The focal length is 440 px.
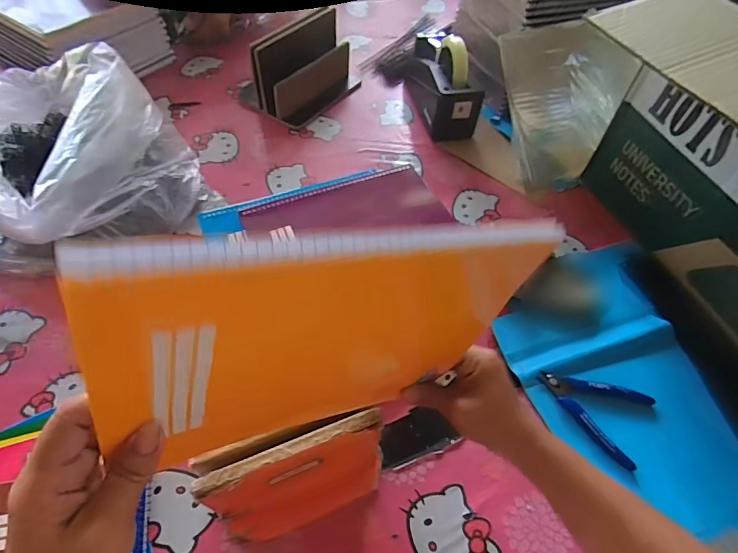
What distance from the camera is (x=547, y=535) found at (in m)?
0.420

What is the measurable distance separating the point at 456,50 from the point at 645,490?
654 mm

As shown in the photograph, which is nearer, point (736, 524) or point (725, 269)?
point (736, 524)

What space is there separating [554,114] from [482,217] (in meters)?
0.263

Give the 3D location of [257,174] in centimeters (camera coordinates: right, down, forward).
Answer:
(-17.5, -16.1, 69.3)

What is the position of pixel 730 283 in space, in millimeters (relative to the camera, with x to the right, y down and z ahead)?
(428, 8, 520)

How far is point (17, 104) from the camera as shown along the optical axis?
607 millimetres

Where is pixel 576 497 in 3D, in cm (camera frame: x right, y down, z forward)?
(15.3, 16.3, 32.4)

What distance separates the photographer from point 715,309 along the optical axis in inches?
21.50

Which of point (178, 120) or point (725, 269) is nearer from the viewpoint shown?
point (725, 269)

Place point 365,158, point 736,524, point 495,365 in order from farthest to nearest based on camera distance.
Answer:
point 365,158 > point 736,524 > point 495,365

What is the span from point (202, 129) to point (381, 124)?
1.012 feet

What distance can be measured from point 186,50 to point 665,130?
83.6 centimetres

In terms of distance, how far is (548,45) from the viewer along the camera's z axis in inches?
31.74

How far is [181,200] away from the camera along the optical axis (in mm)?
599

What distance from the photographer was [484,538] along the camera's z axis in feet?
1.365

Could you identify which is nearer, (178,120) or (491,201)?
(491,201)

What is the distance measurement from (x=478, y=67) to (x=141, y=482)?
880 mm

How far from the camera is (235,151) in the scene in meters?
0.723

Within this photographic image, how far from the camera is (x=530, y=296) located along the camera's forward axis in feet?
1.878

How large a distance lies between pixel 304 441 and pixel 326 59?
0.697m

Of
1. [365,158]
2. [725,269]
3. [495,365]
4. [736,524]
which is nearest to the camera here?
[495,365]

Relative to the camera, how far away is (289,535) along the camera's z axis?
1.329ft
